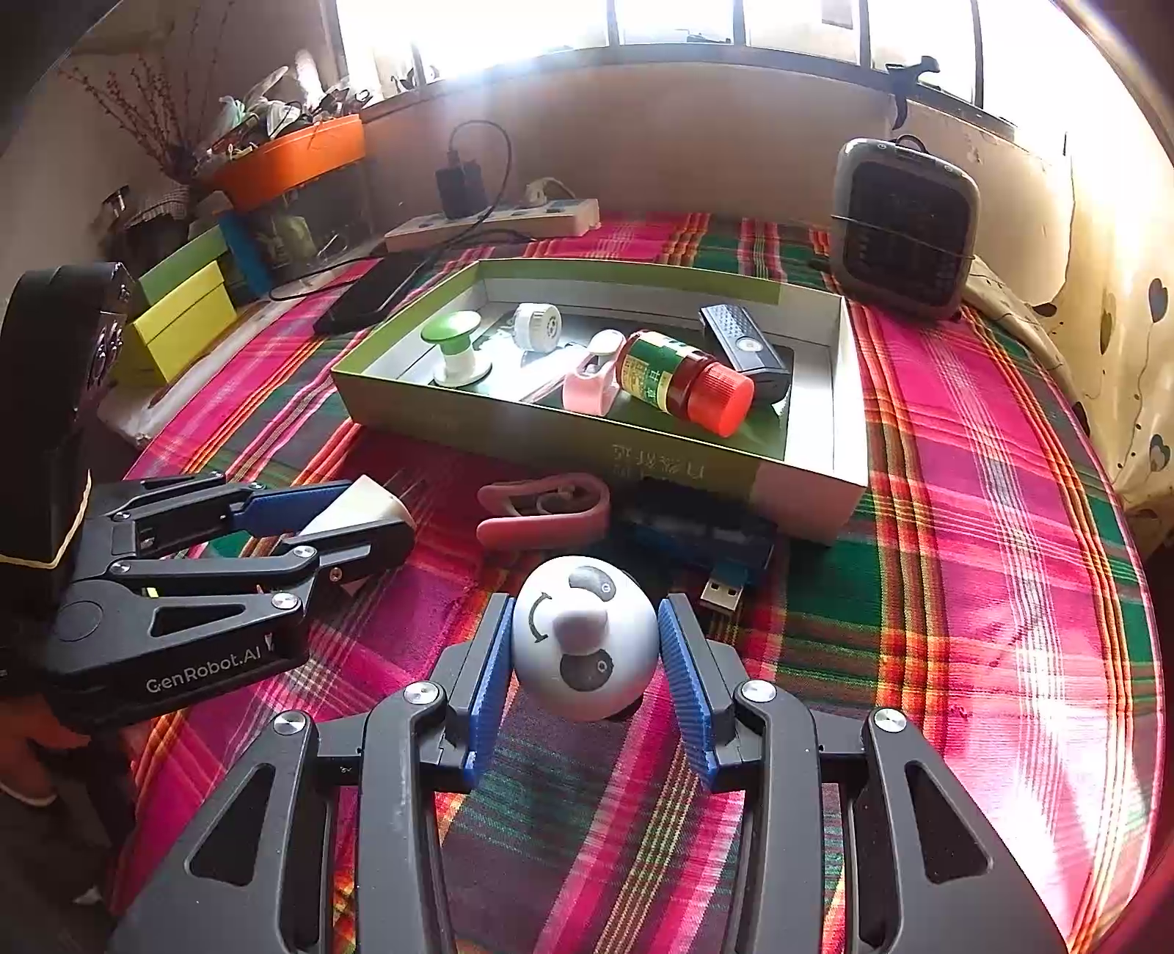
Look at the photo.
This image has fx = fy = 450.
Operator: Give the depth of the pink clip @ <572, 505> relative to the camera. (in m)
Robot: roughly 0.160 m
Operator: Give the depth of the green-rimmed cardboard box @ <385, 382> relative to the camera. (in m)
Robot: roughly 0.184 m
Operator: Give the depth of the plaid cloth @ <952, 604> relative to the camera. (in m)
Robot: roughly 0.125 m
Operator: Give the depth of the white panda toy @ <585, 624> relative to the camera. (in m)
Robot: roughly 0.101 m
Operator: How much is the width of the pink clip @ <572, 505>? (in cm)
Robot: roughly 2.5 cm
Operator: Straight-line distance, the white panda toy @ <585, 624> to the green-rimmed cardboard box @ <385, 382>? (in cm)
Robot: roughly 14.5 cm
